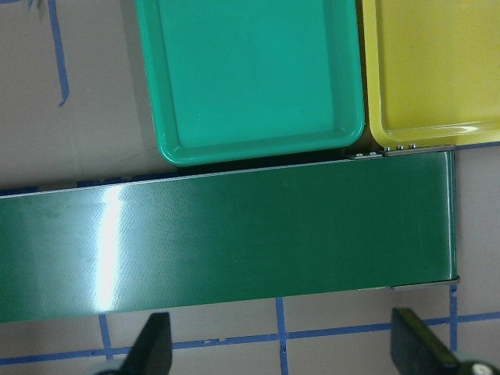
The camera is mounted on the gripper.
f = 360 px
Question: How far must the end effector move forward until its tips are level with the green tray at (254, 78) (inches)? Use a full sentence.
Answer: The green tray at (254, 78) lies ahead of the gripper tips, along the gripper axis, by 12.3in.

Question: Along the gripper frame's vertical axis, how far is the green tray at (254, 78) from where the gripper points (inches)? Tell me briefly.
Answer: It's 6.3in up.

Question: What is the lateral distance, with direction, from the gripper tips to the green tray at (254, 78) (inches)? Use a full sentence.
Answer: Taken left-right from the claw, the green tray at (254, 78) is located 0.4in left.

